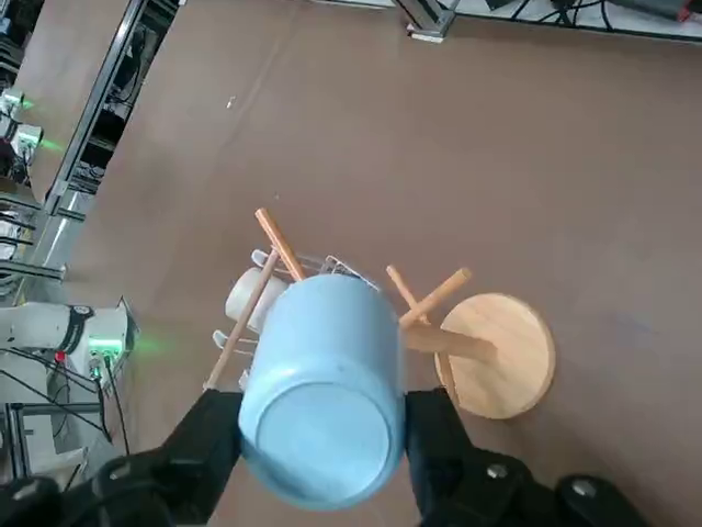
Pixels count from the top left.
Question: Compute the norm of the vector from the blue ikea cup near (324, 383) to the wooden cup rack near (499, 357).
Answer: 43.8 centimetres or so.

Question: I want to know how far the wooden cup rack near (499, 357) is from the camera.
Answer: The depth is 50.7 centimetres.

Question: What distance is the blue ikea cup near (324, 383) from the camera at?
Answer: 11.6 centimetres from the camera.

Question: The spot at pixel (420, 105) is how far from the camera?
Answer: 68.5 centimetres.

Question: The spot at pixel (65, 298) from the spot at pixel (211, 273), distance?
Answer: Just about 97.8 centimetres.

